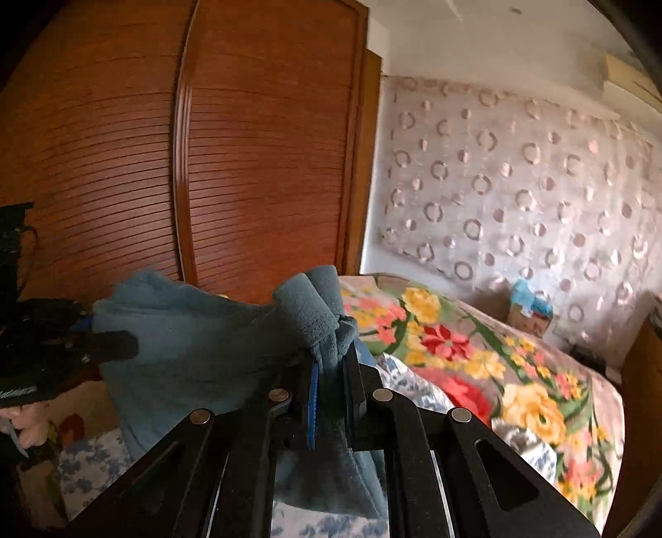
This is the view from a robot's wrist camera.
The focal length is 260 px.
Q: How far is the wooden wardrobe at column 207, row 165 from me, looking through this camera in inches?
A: 24.6
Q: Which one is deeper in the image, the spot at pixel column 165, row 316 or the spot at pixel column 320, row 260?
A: spot at pixel column 320, row 260
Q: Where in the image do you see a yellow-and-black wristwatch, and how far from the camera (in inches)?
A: not in view
